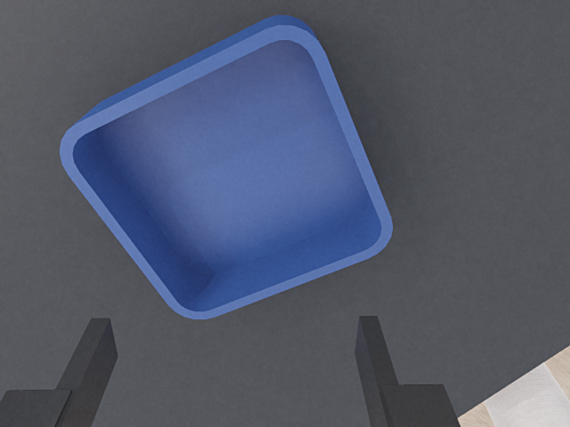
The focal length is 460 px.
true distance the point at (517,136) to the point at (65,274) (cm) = 31
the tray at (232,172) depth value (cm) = 28
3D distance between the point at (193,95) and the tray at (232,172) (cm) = 5
